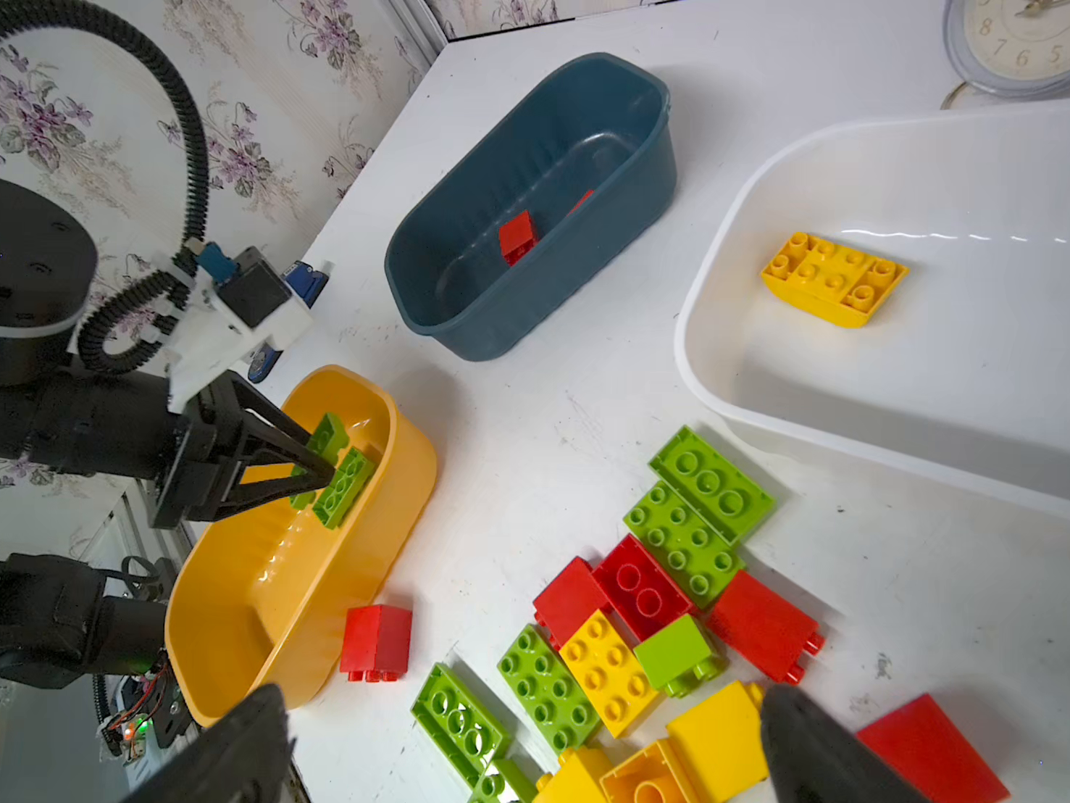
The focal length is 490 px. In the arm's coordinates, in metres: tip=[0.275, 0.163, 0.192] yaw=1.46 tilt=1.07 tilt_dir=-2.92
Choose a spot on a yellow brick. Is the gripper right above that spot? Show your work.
Yellow brick: pixel (716, 735)
Going straight down, the gripper lands at: (694, 714)
Offset right in the image ~ 0.007 m
Offset up in the image ~ -0.007 m
Image right, in the arm's axes = (cos(yaw), sin(yaw)) = (cos(1.46), sin(1.46)) = (0.111, 0.994)
Image up, in the arm's axes = (-sin(yaw), cos(yaw)) = (-0.994, 0.111)
Move = offset right * image right + offset up * image up = 0.007 * (0.111, 0.994) + (-0.007) * (-0.994, 0.111) = (0.008, 0.006) m
New position = tip + move = (0.275, 0.163) + (0.008, 0.006) = (0.283, 0.169) m
Length of the move = sqrt(0.008**2 + 0.006**2) = 0.010 m
Lined up (within 0.02 m)? 0.010 < 0.02, so yes
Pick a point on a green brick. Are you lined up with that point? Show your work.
Green brick: pixel (546, 690)
Going straight down, the gripper lands at: (694, 714)
Offset right in the image ~ -0.084 m
Offset up in the image ~ 0.012 m
Image right, in the arm's axes = (cos(yaw), sin(yaw)) = (cos(1.46), sin(1.46)) = (0.111, 0.994)
Image up, in the arm's axes = (-sin(yaw), cos(yaw)) = (-0.994, 0.111)
Move = offset right * image right + offset up * image up = -0.084 * (0.111, 0.994) + 0.012 * (-0.994, 0.111) = (-0.021, -0.082) m
New position = tip + move = (0.275, 0.163) + (-0.021, -0.082) = (0.254, 0.081) m
Length of the move = sqrt((-0.021)**2 + (-0.082)**2) = 0.085 m
Lined up (within 0.02 m)? 0.085 >= 0.02, so no
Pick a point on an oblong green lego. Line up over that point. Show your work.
Oblong green lego: pixel (696, 556)
Going straight down, the gripper lands at: (694, 714)
Offset right in the image ~ 0.008 m
Offset up in the image ~ 0.068 m
Image right, in the arm's axes = (cos(yaw), sin(yaw)) = (cos(1.46), sin(1.46)) = (0.111, 0.994)
Image up, in the arm's axes = (-sin(yaw), cos(yaw)) = (-0.994, 0.111)
Move = offset right * image right + offset up * image up = 0.008 * (0.111, 0.994) + 0.068 * (-0.994, 0.111) = (-0.067, 0.016) m
New position = tip + move = (0.275, 0.163) + (-0.067, 0.016) = (0.208, 0.179) m
Length of the move = sqrt((-0.067)**2 + 0.016**2) = 0.069 m
Lined up before moving (within 0.02 m)? 0.069 >= 0.02, so no
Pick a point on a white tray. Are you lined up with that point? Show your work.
White tray: pixel (1020, 382)
Going straight down, the gripper lands at: (694, 714)
Offset right in the image ~ 0.160 m
Offset up in the image ~ 0.123 m
Image right, in the arm's axes = (cos(yaw), sin(yaw)) = (cos(1.46), sin(1.46)) = (0.111, 0.994)
Image up, in the arm's axes = (-sin(yaw), cos(yaw)) = (-0.994, 0.111)
Move = offset right * image right + offset up * image up = 0.160 * (0.111, 0.994) + 0.123 * (-0.994, 0.111) = (-0.105, 0.173) m
New position = tip + move = (0.275, 0.163) + (-0.105, 0.173) = (0.170, 0.336) m
Length of the move = sqrt((-0.105)**2 + 0.173**2) = 0.202 m
Lined up (within 0.02 m)? 0.202 >= 0.02, so no
